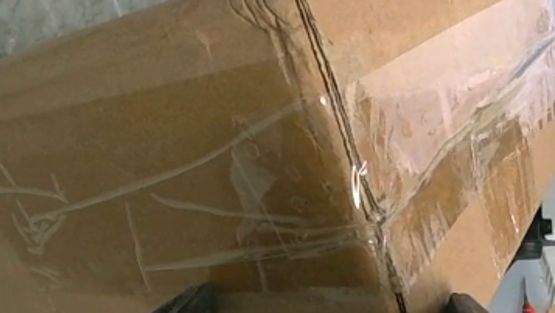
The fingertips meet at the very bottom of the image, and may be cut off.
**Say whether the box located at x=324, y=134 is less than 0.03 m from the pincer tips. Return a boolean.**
False

